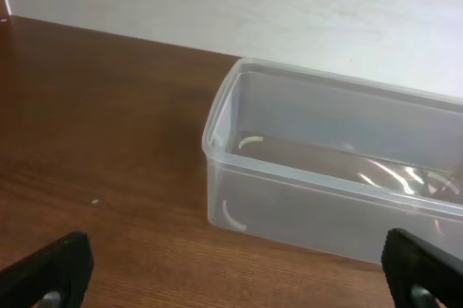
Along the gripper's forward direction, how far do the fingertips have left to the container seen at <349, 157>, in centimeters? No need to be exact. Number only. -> 28
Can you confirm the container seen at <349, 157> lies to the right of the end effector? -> Yep.
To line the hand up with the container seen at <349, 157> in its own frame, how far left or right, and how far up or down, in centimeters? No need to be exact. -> right: 14, then down: 13
